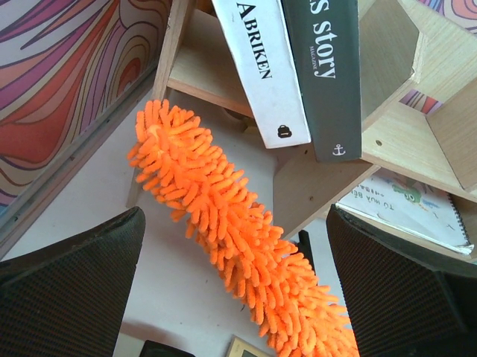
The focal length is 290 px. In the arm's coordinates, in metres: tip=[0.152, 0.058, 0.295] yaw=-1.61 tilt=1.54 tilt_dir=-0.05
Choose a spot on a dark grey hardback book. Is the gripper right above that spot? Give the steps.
Dark grey hardback book: pixel (323, 30)
Going straight down, the gripper lands at: (145, 326)
Error right in the picture ≈ 0.028 m
Error up in the picture ≈ 0.094 m
Picture right, in the arm's axes = (cos(yaw), sin(yaw)) = (cos(-1.61), sin(-1.61)) = (-0.039, -0.999)
Picture up, in the arm's axes = (-sin(yaw), cos(yaw)) = (0.999, -0.039)
Move = error right · picture right + error up · picture up = 0.028 · (-0.039, -0.999) + 0.094 · (0.999, -0.039) = (0.093, -0.032) m
Target = tip + move = (0.152, 0.058) + (0.093, -0.032) = (0.245, 0.026) m
Length of the move = √(0.093² + (-0.032)²) = 0.098 m
Lined up (within 0.02 m)? 0.098 ≥ 0.02, so no
